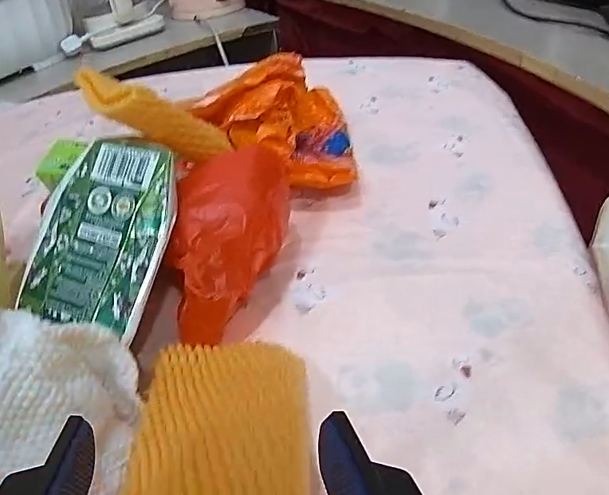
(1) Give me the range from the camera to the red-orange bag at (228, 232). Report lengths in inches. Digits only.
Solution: 8.6
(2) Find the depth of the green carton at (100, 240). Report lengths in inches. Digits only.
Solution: 8.3
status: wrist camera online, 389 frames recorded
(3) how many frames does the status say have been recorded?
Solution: 389 frames
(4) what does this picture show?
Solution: a pile of colourful packaging and crumpled wrappers on a table with a pink patterned cover, seen from behind a gripper's two dark fingers.
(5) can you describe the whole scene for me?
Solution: a table with a pale pink patterned cover has a clutter of stuff on its left side, including orange and white foam netting, a red plastic bag, a crumpled orange wrapper and a green printed package with a barcode. the right side of the table is mostly clear. behind it there are grey counters with some cables and a white power strip.
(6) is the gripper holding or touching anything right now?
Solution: its fingers are open on either side of a yellow-orange foam net, but it's not clear if they're touching it.
